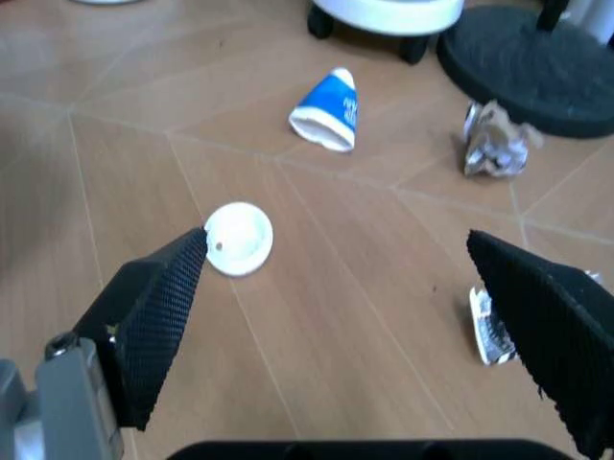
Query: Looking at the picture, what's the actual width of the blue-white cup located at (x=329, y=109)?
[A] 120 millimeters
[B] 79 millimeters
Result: [A] 120 millimeters
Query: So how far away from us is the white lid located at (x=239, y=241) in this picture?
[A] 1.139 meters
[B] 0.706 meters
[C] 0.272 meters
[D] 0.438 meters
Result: [D] 0.438 meters
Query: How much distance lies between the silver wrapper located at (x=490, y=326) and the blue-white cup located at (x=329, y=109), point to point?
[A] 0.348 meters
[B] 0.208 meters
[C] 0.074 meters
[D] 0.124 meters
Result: [A] 0.348 meters
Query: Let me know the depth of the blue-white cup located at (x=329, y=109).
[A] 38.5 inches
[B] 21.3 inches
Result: [B] 21.3 inches
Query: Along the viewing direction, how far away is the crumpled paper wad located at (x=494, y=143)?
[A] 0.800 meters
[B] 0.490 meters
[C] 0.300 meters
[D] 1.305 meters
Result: [B] 0.490 meters
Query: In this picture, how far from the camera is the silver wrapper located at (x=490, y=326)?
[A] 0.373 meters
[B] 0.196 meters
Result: [A] 0.373 meters
